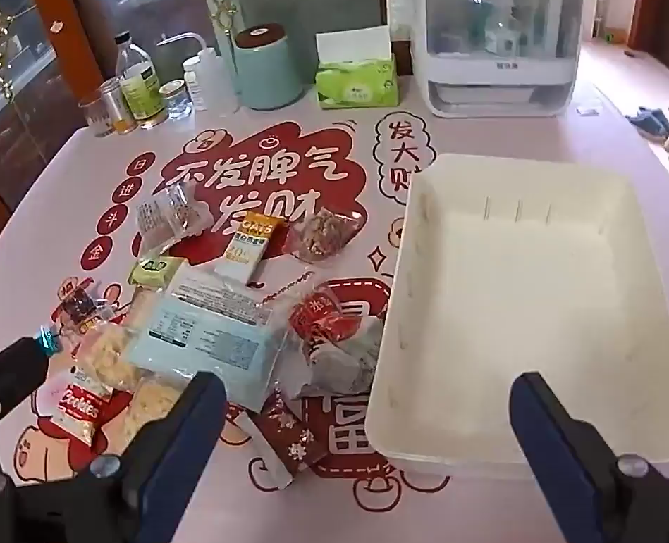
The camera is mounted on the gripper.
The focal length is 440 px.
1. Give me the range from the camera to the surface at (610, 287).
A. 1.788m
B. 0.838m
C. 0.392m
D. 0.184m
C. 0.392m
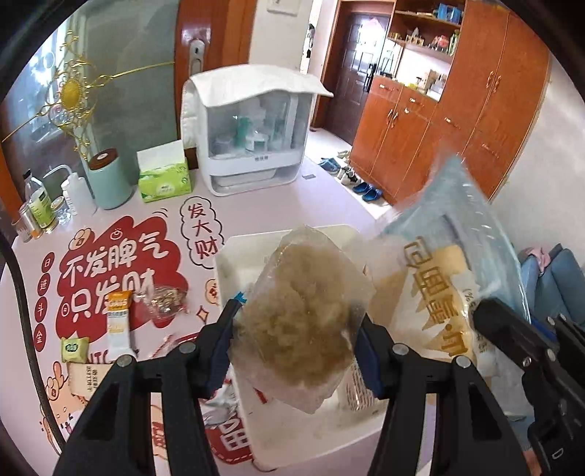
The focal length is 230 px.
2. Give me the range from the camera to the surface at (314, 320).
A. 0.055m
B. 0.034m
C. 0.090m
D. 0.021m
C. 0.090m
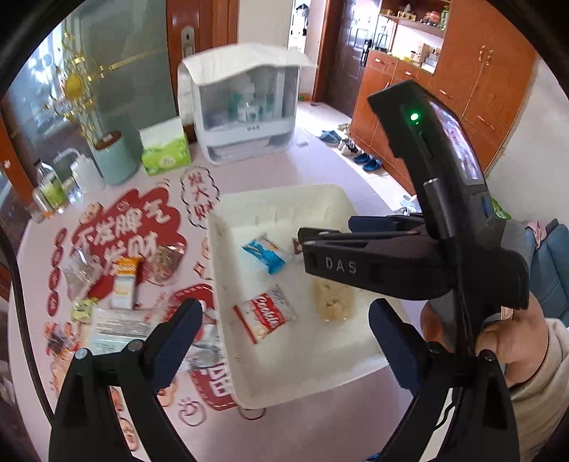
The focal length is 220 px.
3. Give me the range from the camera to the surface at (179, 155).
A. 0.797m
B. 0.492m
B. 0.492m
